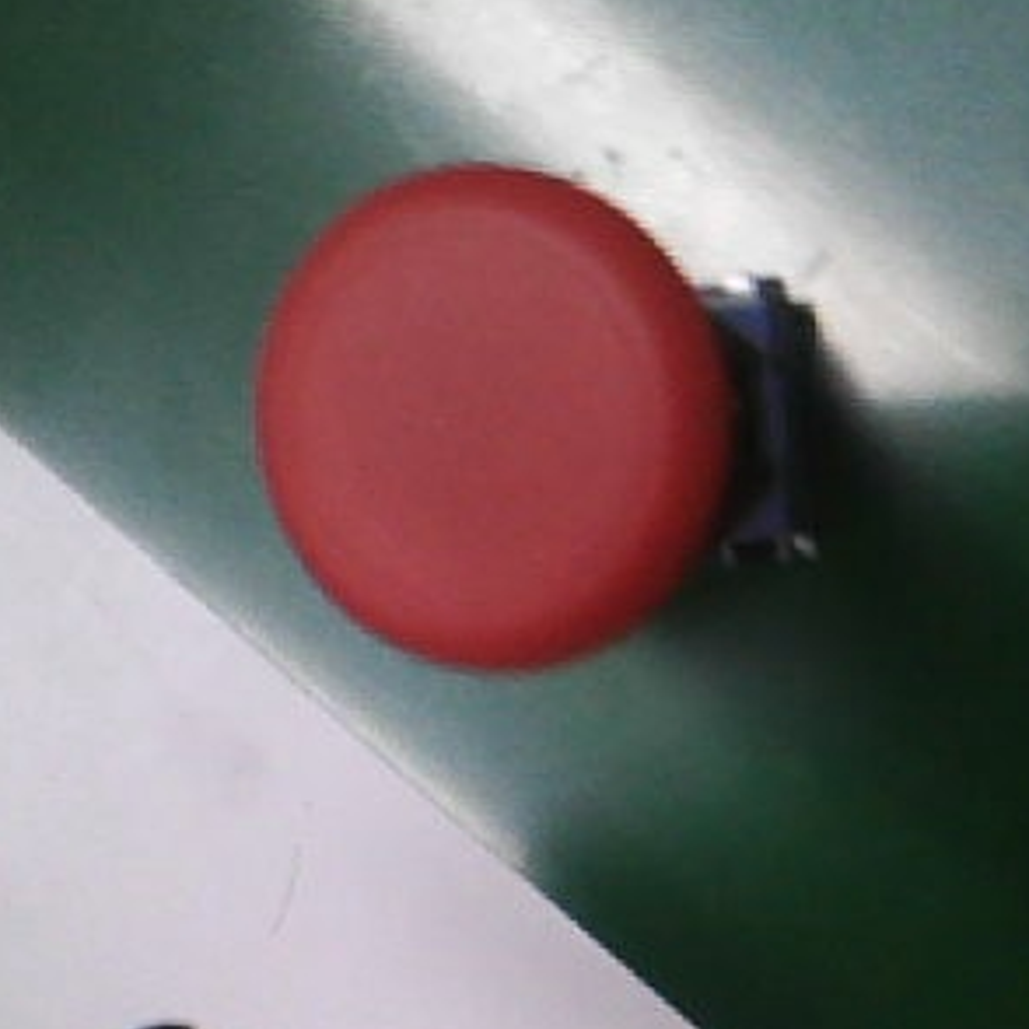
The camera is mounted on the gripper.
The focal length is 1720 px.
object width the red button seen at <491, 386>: 3.9 centimeters
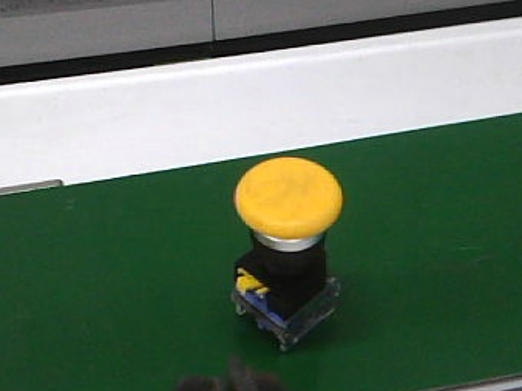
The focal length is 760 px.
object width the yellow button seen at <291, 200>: 3.7 centimeters
